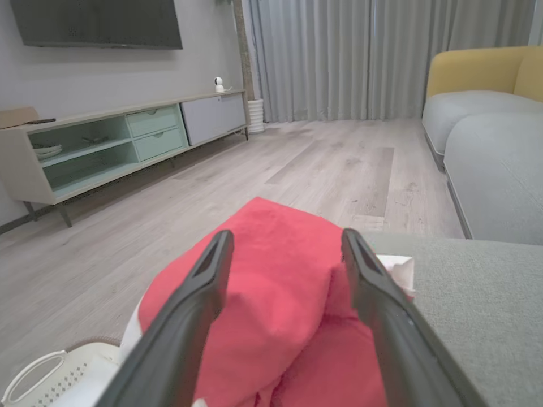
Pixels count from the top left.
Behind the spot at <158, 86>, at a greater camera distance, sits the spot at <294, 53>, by 1.2 meters.
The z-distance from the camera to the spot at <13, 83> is 1.5 meters.
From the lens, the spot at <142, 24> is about 2.0 meters away.
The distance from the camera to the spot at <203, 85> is 2.8 meters.
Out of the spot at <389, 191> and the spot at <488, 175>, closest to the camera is the spot at <488, 175>.
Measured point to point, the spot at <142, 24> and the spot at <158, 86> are 0.4 meters apart.
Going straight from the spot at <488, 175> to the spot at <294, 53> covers 3.3 meters.
